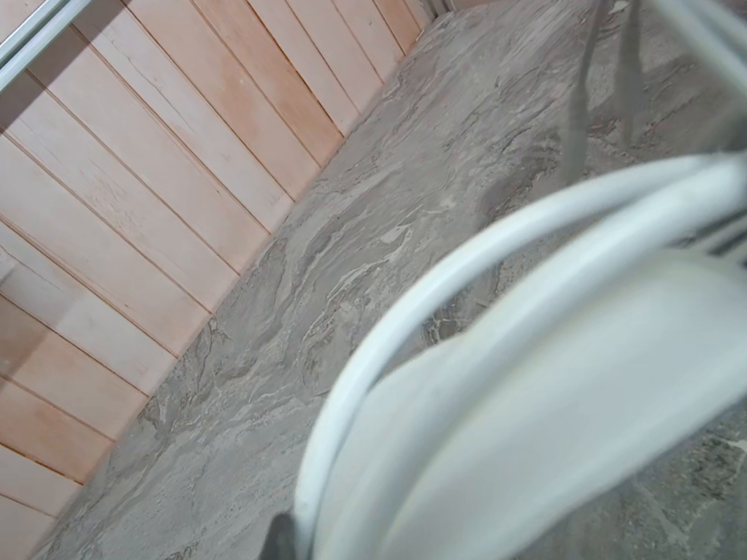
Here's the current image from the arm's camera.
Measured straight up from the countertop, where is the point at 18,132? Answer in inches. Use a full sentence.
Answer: Measured up from the countertop, the point at 18,132 is at 12.4 in.
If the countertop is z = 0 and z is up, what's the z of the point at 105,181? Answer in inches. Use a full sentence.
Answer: The point at 105,181 is 8.2 in above the countertop.
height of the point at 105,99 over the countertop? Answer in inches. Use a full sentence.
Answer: The point at 105,99 is 10.7 in above the countertop.
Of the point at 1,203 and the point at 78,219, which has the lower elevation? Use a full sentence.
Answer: Of the point at 1,203 and the point at 78,219, the point at 78,219 is lower.
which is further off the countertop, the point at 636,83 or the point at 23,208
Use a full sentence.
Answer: Of the point at 636,83 and the point at 23,208, the point at 23,208 is higher.
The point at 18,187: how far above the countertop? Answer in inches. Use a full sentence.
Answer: Relative to the countertop, the height of the point at 18,187 is 10.9 in.
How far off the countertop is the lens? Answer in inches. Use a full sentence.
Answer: The camera is 14.0 in above the countertop.
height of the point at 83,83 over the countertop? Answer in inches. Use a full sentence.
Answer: Relative to the countertop, the height of the point at 83,83 is 11.8 in.
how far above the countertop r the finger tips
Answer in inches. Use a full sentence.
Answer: To bring its tips level with the countertop, the hand must descend 10.8 in.
